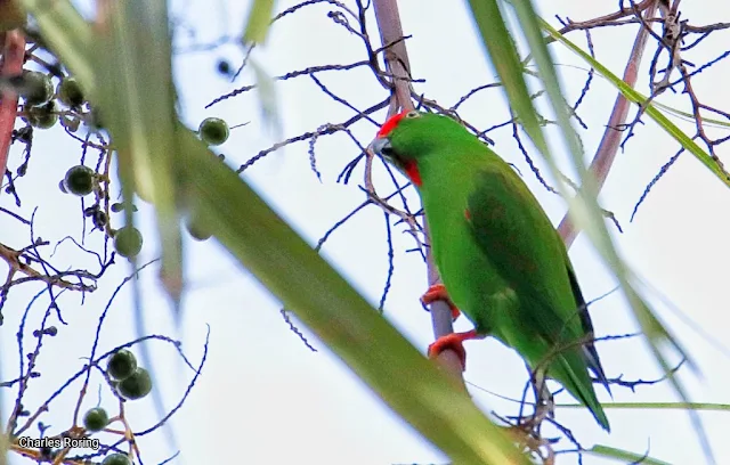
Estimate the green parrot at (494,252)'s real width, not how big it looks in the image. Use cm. about 4.7 cm
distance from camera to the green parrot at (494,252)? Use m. about 0.420 m
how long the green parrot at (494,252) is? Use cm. about 12.0 cm
